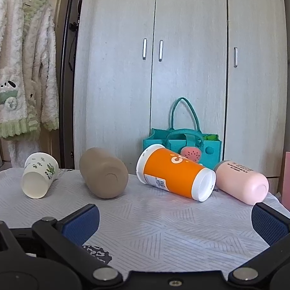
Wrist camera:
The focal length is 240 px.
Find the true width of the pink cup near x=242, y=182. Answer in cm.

6

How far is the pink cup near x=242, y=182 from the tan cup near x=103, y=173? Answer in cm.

24

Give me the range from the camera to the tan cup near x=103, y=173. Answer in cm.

38

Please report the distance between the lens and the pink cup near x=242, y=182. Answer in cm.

40

